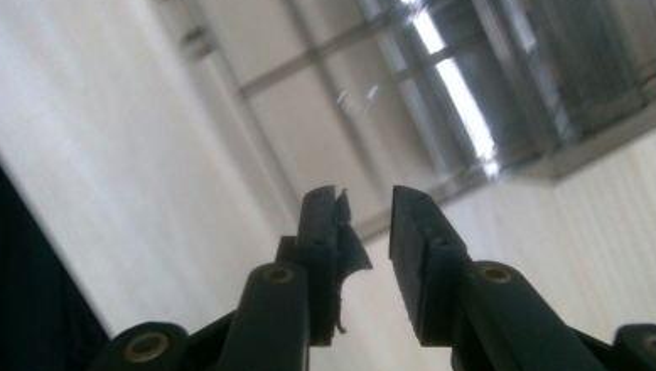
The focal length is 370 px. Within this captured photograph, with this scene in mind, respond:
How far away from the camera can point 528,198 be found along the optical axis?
0.24 metres

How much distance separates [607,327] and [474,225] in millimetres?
129

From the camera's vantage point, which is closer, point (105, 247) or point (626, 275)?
point (105, 247)

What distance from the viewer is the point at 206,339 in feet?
0.21

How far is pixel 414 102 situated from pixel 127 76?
174 mm

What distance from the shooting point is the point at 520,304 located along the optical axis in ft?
0.20

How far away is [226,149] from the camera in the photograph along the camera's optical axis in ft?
0.74

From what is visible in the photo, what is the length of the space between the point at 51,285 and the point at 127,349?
1.091 feet

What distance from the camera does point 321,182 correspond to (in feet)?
0.76

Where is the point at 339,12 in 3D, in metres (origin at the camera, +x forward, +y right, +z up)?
(0.222, 0.007, 0.104)

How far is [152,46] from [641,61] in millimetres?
308

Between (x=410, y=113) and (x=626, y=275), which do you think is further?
(x=626, y=275)

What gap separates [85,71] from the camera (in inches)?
8.48

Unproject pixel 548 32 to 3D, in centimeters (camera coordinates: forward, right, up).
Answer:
(23.0, 14.0, 9.7)

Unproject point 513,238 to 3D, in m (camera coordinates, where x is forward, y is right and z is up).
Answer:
(0.245, 0.125, -0.036)

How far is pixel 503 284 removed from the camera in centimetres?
6.7

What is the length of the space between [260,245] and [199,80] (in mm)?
108

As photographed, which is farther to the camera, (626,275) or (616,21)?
(626,275)

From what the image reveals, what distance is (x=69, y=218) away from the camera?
0.734 ft

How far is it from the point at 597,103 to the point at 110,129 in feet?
1.01

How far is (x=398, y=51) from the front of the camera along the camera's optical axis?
0.23 m
